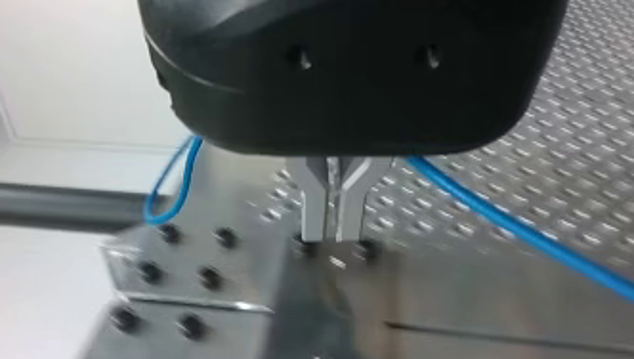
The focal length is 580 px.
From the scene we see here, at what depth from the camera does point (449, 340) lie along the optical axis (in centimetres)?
24.1

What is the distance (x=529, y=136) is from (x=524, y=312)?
0.16 meters

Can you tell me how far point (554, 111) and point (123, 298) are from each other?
307 millimetres

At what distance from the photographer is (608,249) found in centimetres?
29.0

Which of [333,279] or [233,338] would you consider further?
[333,279]

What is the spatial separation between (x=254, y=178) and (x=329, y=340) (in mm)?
135

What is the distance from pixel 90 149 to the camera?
1.69 metres

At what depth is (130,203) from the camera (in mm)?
375

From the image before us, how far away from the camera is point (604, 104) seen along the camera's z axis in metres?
0.42

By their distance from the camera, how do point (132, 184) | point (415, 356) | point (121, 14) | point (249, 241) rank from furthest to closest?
point (132, 184) → point (121, 14) → point (249, 241) → point (415, 356)

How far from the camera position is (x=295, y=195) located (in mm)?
330

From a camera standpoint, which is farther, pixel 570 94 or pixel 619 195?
pixel 570 94

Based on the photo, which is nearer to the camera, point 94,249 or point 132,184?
point 94,249

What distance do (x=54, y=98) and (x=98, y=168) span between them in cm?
24.1

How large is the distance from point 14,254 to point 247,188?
1192 millimetres

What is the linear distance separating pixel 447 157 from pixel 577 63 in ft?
0.61

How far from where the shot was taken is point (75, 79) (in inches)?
62.32

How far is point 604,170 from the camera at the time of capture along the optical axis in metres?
0.35

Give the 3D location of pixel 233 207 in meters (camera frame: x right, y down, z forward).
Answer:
(-0.046, 0.015, 0.322)

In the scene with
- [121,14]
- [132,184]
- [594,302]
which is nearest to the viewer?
[594,302]

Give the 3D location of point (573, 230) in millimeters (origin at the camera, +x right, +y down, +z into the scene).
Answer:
(131, 26, 303)

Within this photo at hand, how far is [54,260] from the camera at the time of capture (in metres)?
1.30

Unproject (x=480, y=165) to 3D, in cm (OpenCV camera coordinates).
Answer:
(9.8, -0.8, 35.5)
